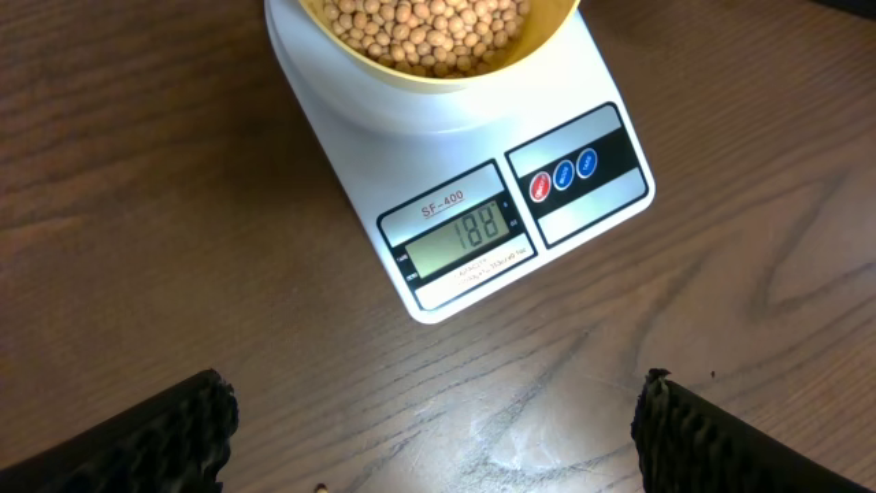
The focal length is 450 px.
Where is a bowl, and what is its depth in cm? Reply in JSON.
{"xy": [424, 84], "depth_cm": 16.7}
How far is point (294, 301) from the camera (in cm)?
23.2
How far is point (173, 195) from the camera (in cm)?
22.5
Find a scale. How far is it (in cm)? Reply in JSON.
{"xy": [494, 171], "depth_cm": 22.6}
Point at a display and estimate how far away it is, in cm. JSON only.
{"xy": [479, 226], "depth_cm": 22.7}
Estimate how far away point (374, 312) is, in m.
0.237
